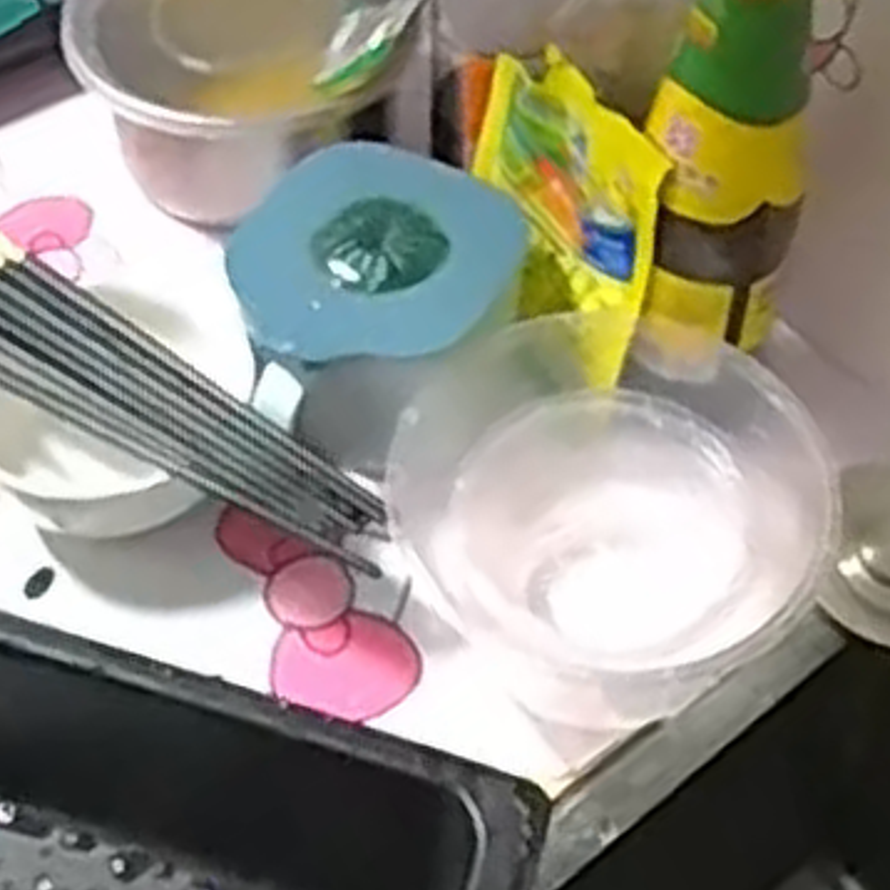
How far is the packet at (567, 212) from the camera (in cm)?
68.1
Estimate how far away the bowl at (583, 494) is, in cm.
64.2
